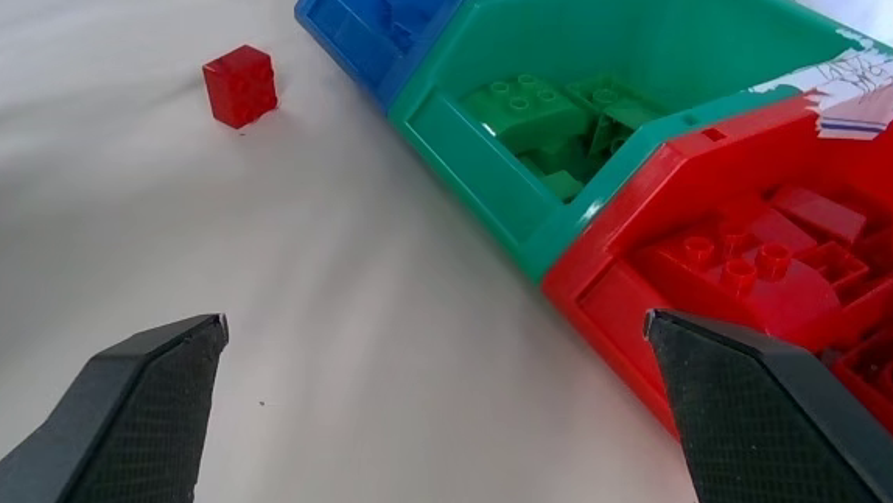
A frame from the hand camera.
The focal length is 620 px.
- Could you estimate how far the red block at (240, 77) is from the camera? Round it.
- ~32cm
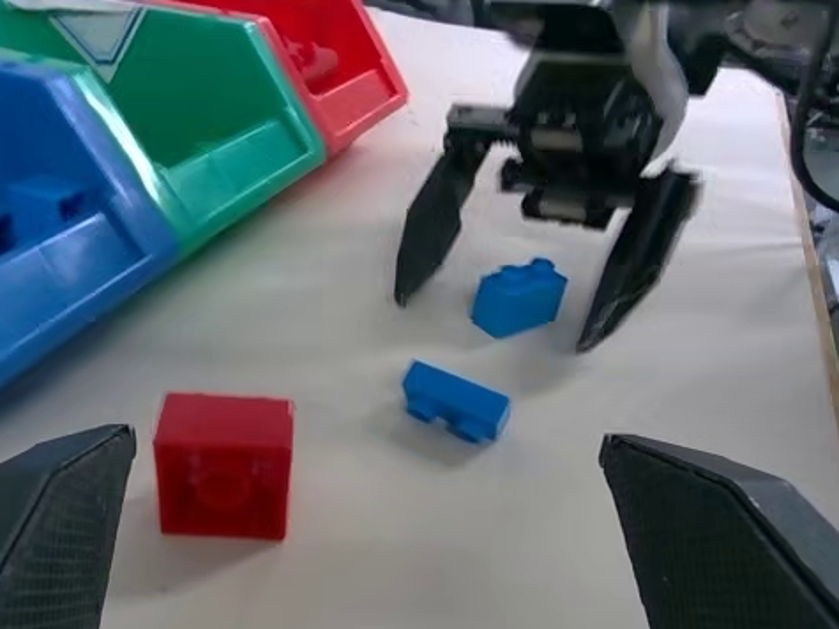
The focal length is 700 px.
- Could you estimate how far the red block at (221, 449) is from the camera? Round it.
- ~16cm
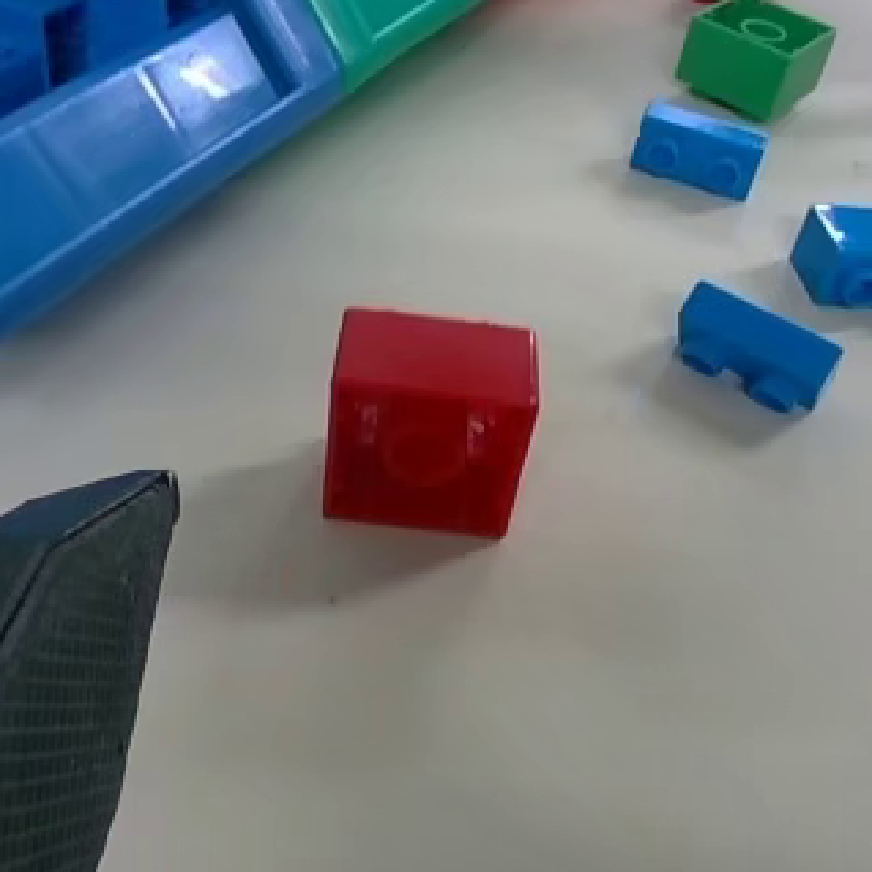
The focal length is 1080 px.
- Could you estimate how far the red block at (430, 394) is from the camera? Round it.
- ~16cm
